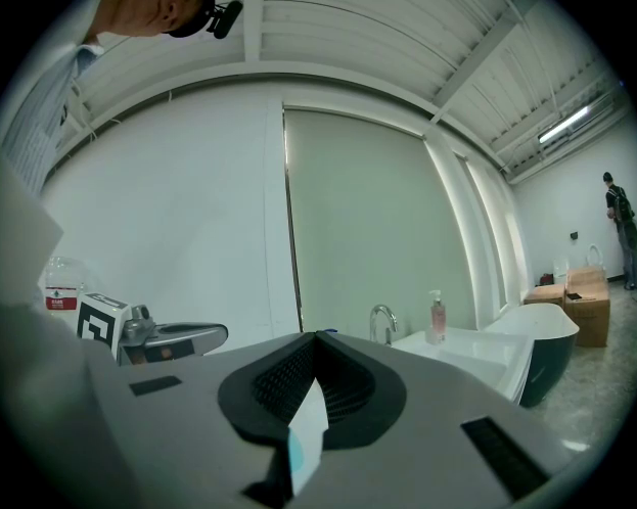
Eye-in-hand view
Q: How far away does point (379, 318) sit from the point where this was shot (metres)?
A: Around 0.763m.
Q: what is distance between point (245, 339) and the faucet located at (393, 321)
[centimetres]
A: Around 50.9cm.
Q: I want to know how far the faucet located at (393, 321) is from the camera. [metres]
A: Around 0.450m.
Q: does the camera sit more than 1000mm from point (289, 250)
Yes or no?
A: No.
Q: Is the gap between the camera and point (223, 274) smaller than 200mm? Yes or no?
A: No.
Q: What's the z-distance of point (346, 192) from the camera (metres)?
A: Around 0.905m.
